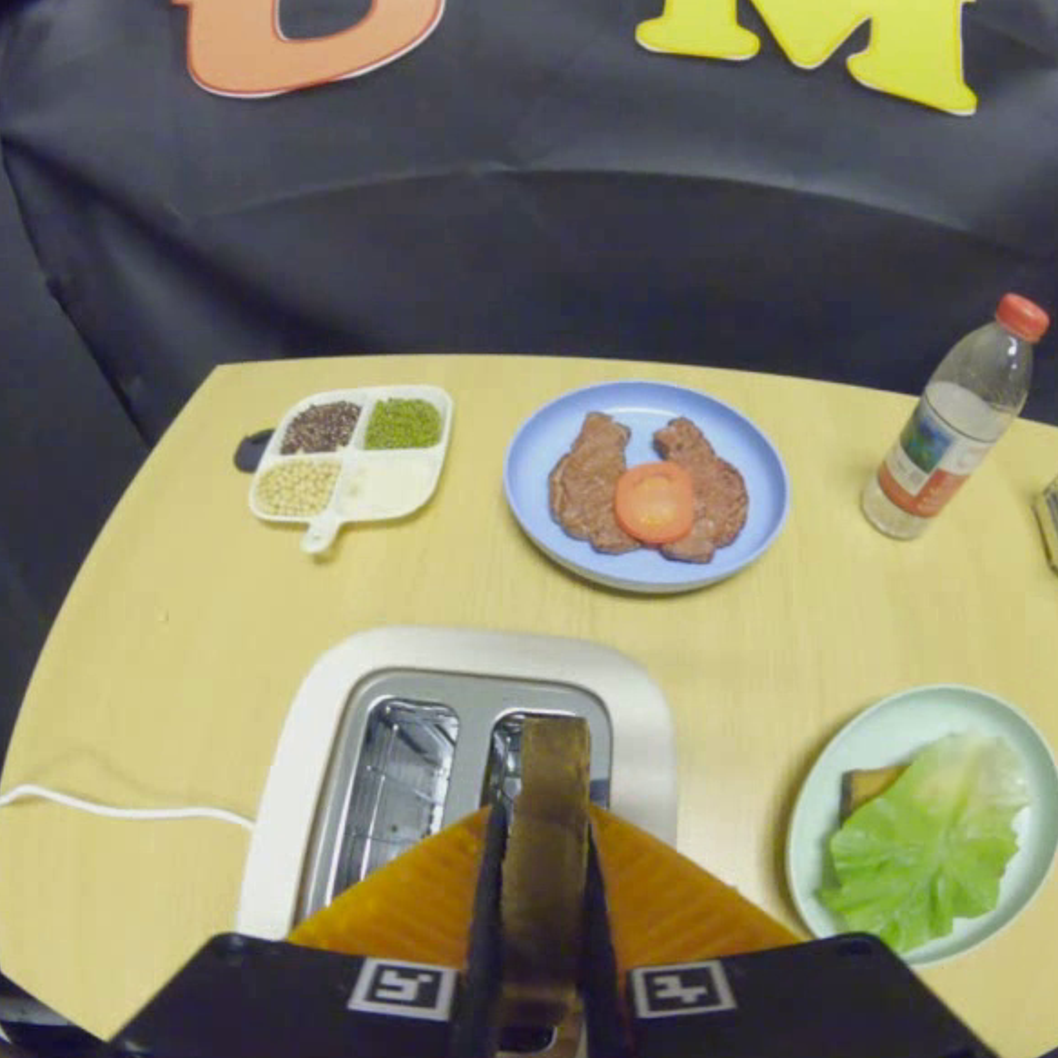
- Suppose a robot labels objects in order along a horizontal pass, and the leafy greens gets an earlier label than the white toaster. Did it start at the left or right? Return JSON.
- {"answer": "right"}
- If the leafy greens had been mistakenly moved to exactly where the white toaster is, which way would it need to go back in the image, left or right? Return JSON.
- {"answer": "right"}
